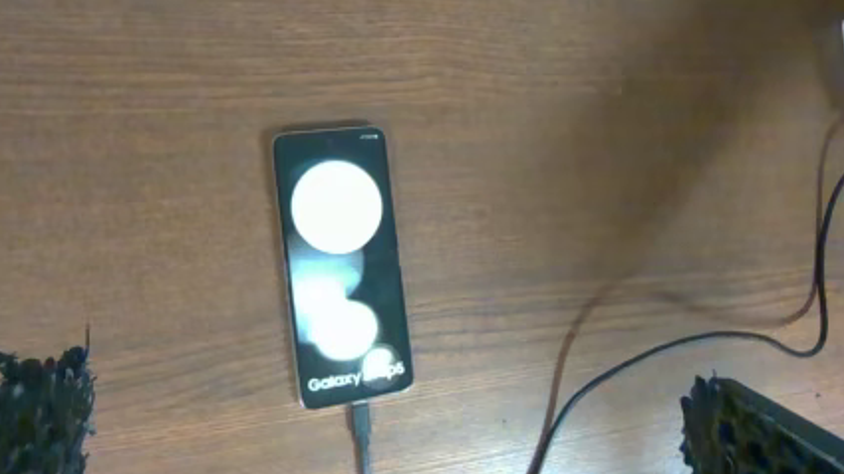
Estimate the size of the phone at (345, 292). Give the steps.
True size ≈ 16.6 cm
Edge pixels: (328, 129), (357, 400)
Size in pixels = sqrt((357 - 328)^2 + (400 - 129)^2) = 273 px
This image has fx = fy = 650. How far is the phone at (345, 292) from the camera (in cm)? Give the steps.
Distance = focal length * true size / size in pixels = 650 * 16.6 / 273 = 39.5 cm
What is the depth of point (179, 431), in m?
0.362
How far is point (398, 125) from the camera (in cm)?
42.1
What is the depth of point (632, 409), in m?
0.451
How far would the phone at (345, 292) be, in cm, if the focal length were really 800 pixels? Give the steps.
Distance = focal length * true size / size in pixels = 800 * 16.6 / 273 = 48.6 cm
